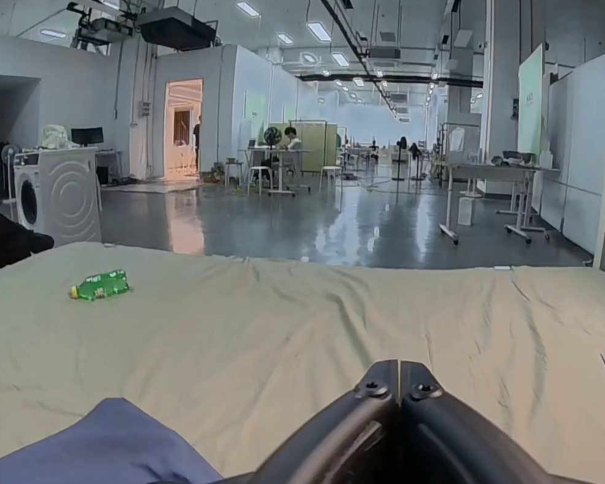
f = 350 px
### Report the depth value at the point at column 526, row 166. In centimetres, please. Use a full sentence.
The point at column 526, row 166 is at a depth of 274.1 centimetres.

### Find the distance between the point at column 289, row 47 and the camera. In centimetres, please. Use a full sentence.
The point at column 289, row 47 sits 735.3 centimetres from the camera.

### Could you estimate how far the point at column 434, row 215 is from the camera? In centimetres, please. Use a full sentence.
Along the camera's viewing axis, the point at column 434, row 215 is 403.5 centimetres out.

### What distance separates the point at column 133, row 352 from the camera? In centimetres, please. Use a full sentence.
Measured from the camera, the point at column 133, row 352 is 59.4 centimetres away.

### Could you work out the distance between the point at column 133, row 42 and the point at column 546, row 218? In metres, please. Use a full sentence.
A straight line from the point at column 133, row 42 to the point at column 546, row 218 would be 8.518 metres long.

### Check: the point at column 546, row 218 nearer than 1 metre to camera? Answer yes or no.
no

